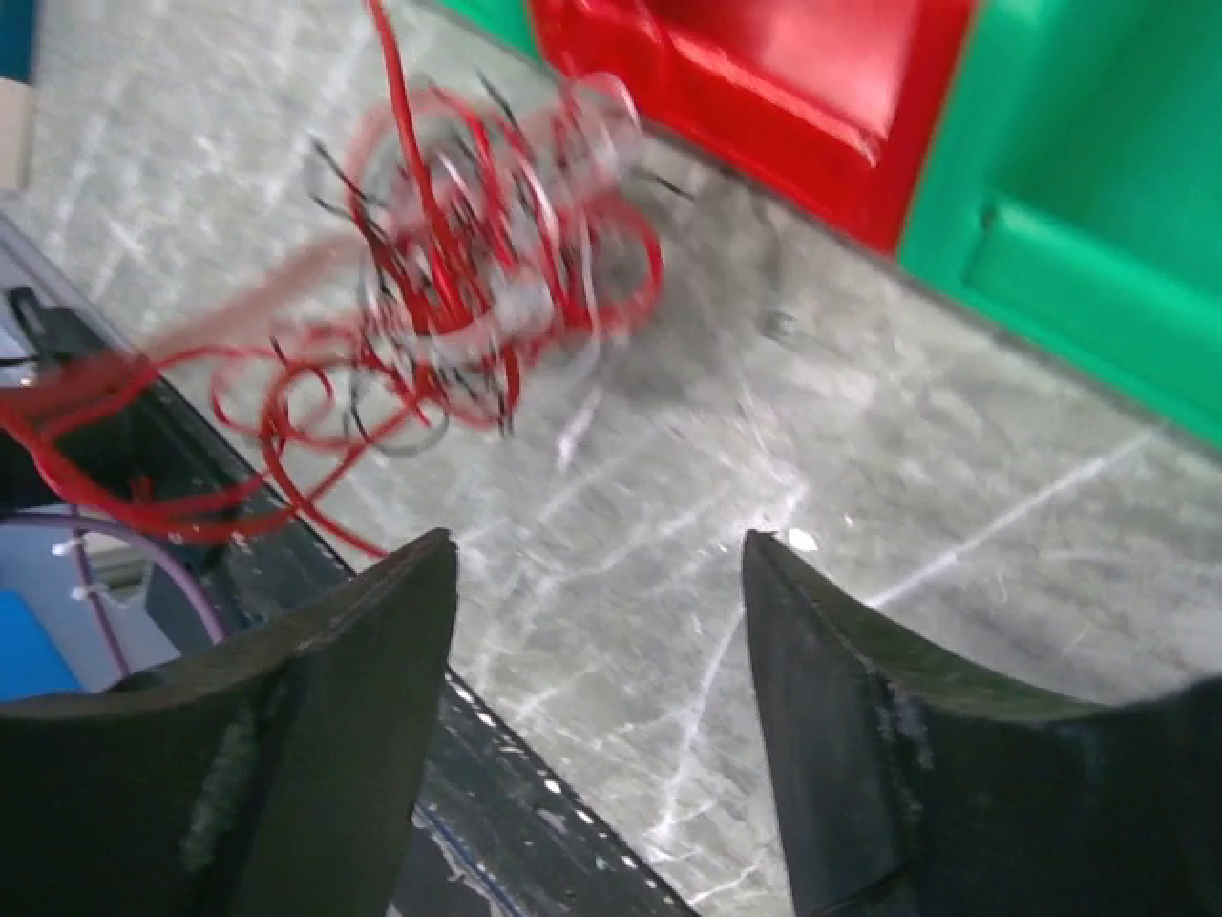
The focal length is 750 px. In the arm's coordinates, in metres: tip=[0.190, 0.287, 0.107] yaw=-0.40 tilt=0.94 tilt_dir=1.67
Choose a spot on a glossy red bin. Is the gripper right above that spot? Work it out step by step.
Glossy red bin: pixel (850, 134)
Going straight down, the gripper lands at: (780, 494)
Error right in the picture ~ 0.034 m
Error up in the picture ~ 0.086 m
Picture right, in the arm's axes = (cos(yaw), sin(yaw)) = (cos(-0.40), sin(-0.40)) = (0.921, -0.389)
Picture up, in the arm's axes = (-sin(yaw), cos(yaw)) = (0.389, 0.921)
Move = error right * picture right + error up * picture up = 0.034 * (0.921, -0.389) + 0.086 * (0.389, 0.921) = (0.065, 0.066) m
New position = tip + move = (0.190, 0.287) + (0.065, 0.066) = (0.255, 0.353) m
Distance to move = sqrt(0.065**2 + 0.066**2) = 0.093 m
Lined up (within 0.02 m)? 0.093 >= 0.02, so no
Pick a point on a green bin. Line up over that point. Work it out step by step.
Green bin: pixel (1104, 186)
Going straight down, the gripper lands at: (780, 494)
Error right in the picture ~ 0.079 m
Error up in the picture ~ 0.079 m
Picture right, in the arm's axes = (cos(yaw), sin(yaw)) = (cos(-0.40), sin(-0.40)) = (0.921, -0.389)
Picture up, in the arm's axes = (-sin(yaw), cos(yaw)) = (0.389, 0.921)
Move = error right * picture right + error up * picture up = 0.079 * (0.921, -0.389) + 0.079 * (0.389, 0.921) = (0.103, 0.042) m
New position = tip + move = (0.190, 0.287) + (0.103, 0.042) = (0.293, 0.329) m
Distance to move = sqrt(0.103**2 + 0.042**2) = 0.111 m
Lined up to begin with (within 0.02 m)? 0.111 >= 0.02, so no
